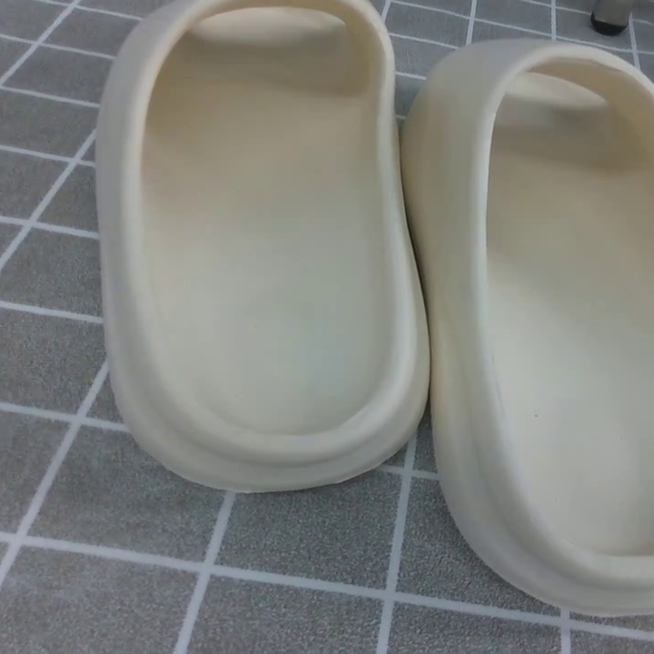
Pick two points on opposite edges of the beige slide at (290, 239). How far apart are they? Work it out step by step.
Real size ≈ 9.5 cm
Edge pixels: (101, 255), (407, 230)
Apparent size = √((407 − 101)² + (255 − 230)²) = 307 px
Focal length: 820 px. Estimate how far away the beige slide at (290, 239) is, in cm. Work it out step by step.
Distance from the camera = focal length × real size / apparent size = 820 × 9.5 / 307 = 25.4 cm
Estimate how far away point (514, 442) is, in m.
0.23
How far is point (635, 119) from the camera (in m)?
0.30
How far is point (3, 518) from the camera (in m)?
0.22
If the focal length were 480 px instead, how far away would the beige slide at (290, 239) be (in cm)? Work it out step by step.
Distance from the camera = focal length × real size / apparent size = 480 × 9.5 / 307 = 14.9 cm
